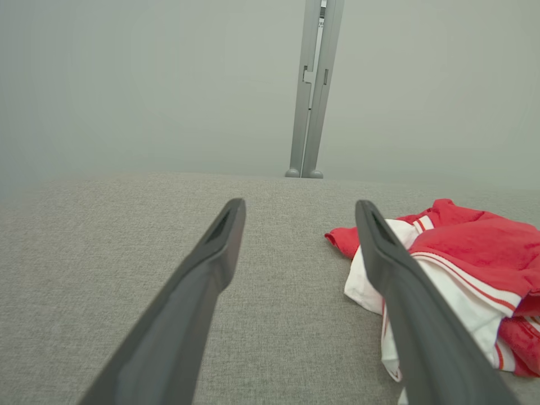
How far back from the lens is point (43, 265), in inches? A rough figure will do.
10
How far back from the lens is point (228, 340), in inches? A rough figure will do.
8
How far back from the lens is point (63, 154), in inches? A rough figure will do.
29
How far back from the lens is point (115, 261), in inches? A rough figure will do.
10
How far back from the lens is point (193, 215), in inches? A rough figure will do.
13
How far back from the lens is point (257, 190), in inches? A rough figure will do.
16
